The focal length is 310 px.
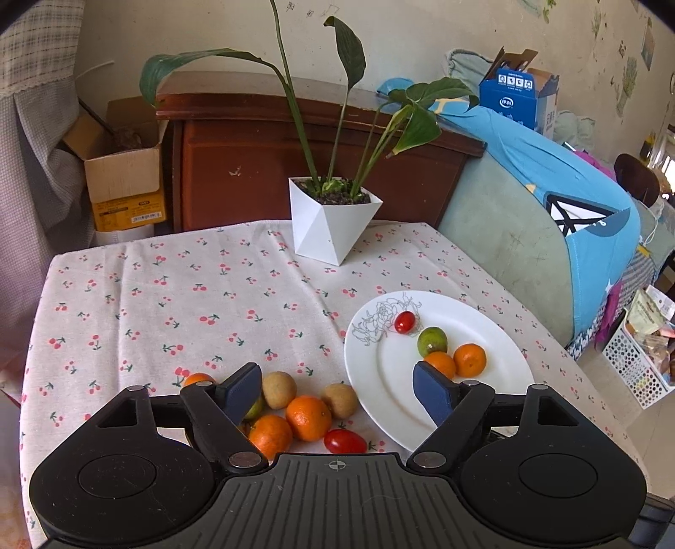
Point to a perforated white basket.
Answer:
(637,363)

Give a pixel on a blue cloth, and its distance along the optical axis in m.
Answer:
(549, 178), 0.370 m

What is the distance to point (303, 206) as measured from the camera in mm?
344

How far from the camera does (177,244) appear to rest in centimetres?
33.9

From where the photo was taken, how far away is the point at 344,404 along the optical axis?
21.9 centimetres

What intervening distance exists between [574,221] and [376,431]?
388 mm

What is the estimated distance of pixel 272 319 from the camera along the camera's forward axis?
0.946 feet

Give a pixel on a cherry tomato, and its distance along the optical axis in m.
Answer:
[405, 322], 0.301 m

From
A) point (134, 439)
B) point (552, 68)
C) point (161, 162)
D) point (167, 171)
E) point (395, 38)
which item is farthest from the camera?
point (552, 68)

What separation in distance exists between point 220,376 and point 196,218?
0.721 feet

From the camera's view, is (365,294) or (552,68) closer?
(365,294)

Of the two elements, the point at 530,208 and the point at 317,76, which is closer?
the point at 530,208

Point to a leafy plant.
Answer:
(333,220)

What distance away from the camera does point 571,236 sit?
0.354m

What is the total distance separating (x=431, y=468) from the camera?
0.189ft

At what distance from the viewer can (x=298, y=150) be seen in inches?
13.91

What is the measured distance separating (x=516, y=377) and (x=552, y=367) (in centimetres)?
8.7

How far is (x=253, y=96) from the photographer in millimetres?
271

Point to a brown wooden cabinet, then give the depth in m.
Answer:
(253,169), 0.348 m

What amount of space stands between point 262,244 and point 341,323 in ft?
0.504

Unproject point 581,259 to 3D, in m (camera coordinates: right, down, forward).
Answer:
(0.341, -0.046, 0.345)

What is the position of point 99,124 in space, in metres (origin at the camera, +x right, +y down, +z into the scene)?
(-0.518, -0.361, 0.460)

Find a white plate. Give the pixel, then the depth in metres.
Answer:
[496,352], 0.309 metres
